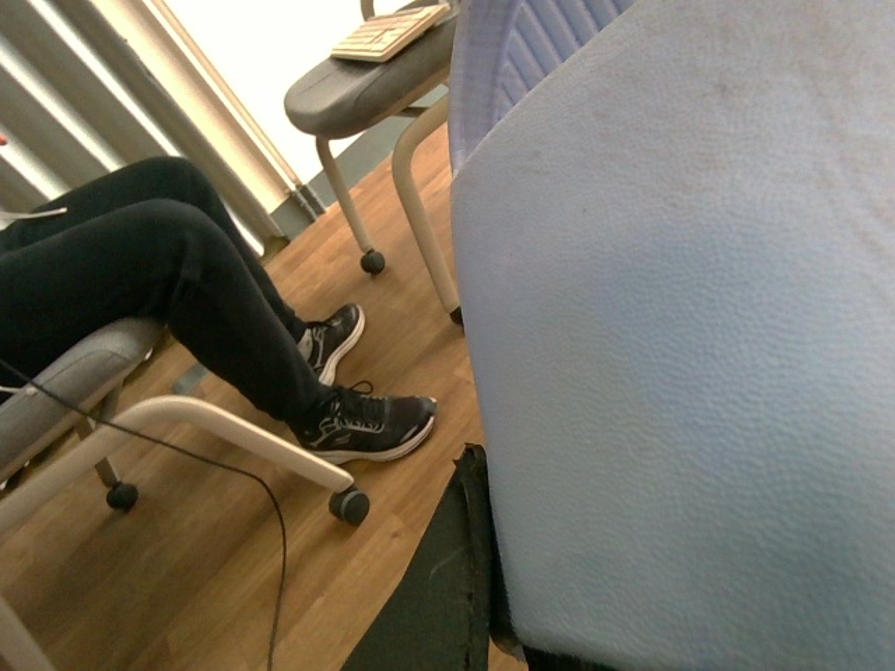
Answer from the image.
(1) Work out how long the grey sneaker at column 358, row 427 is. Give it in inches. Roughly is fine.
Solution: ~7 inches
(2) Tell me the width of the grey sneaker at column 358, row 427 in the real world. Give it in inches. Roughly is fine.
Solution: ~4 inches
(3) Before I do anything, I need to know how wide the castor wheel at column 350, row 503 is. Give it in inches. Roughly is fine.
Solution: ~2 inches
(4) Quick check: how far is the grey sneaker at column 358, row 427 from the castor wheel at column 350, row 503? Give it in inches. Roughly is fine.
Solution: ~5 inches
